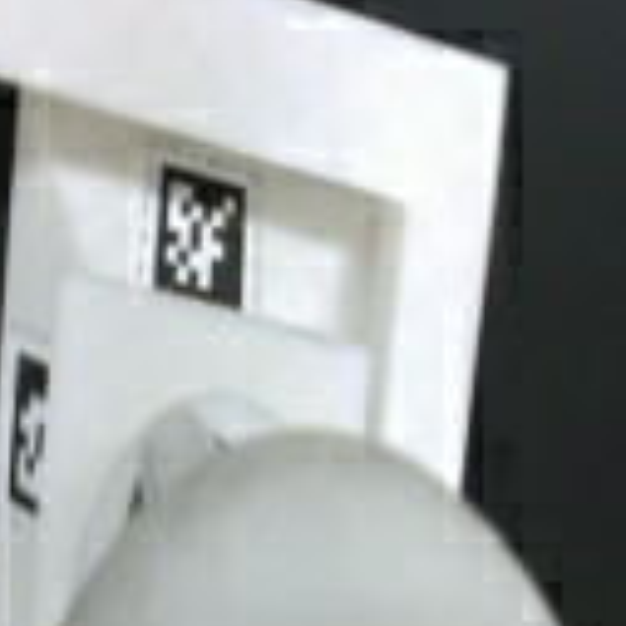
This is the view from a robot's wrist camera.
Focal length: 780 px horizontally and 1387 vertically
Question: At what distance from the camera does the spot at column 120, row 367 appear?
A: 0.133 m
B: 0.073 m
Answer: A

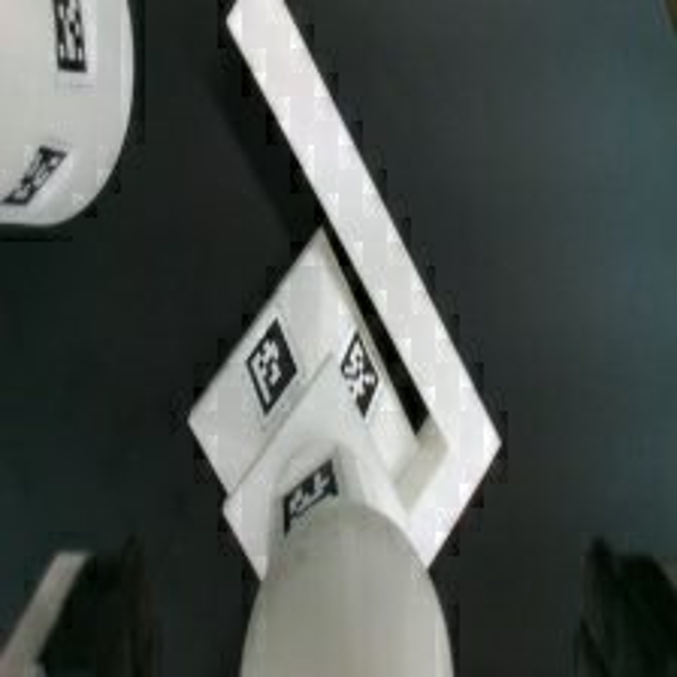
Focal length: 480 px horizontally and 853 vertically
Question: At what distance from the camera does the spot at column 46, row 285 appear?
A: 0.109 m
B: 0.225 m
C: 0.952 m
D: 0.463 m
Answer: B

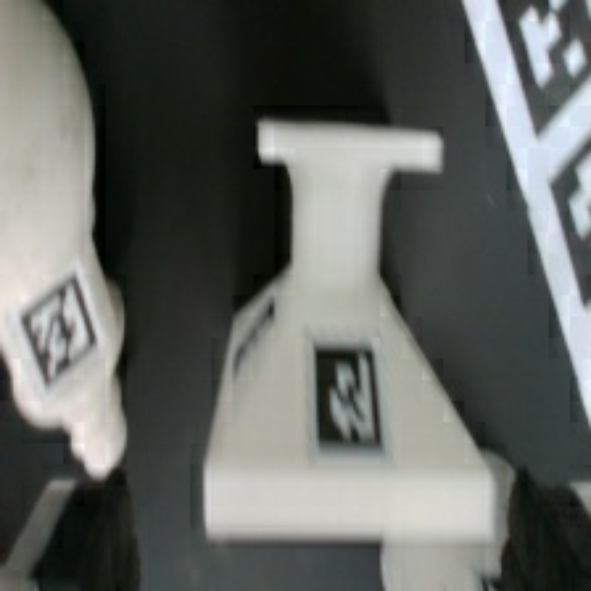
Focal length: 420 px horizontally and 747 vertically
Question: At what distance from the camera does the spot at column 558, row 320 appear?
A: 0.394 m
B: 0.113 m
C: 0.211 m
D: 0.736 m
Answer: C

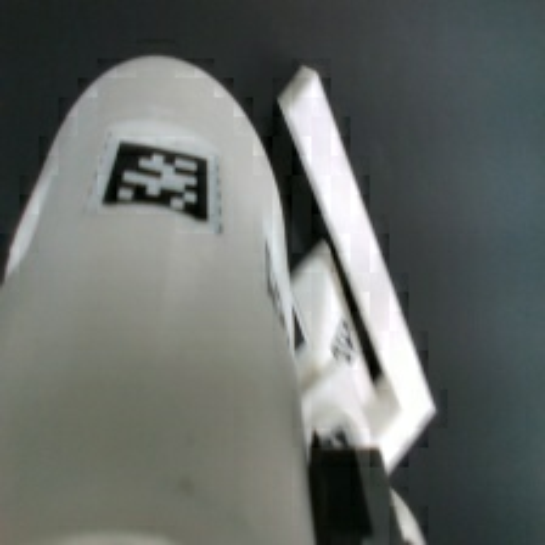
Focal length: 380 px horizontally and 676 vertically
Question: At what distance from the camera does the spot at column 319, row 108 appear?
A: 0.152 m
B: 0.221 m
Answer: B

